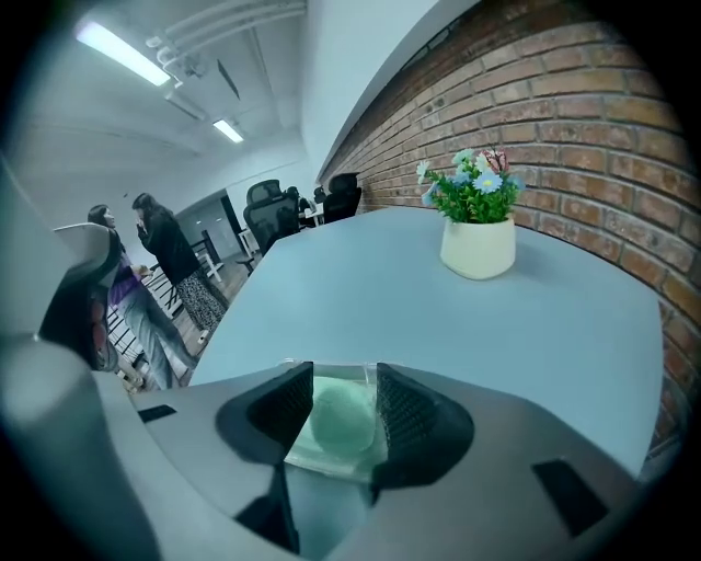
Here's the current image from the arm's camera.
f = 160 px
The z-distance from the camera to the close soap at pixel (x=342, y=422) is 9.9 cm.
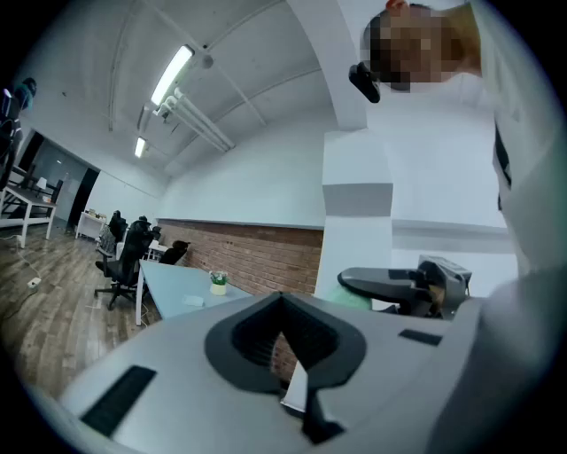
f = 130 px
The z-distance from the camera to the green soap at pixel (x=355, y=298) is 11.8 cm.
